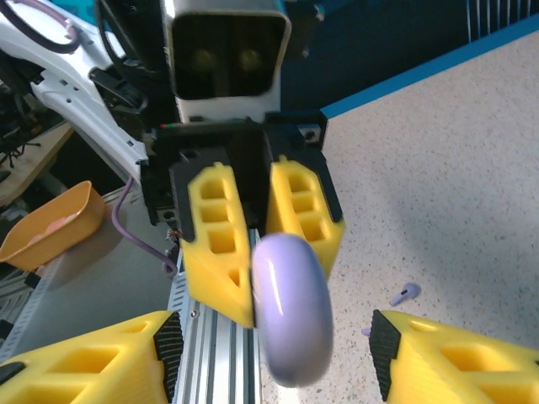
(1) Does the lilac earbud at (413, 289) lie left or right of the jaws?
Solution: Right.
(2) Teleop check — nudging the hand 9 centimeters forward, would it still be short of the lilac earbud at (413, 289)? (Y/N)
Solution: Y.
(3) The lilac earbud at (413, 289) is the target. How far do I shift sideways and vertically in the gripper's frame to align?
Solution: Right 15.1 centimeters, down 16.6 centimeters.
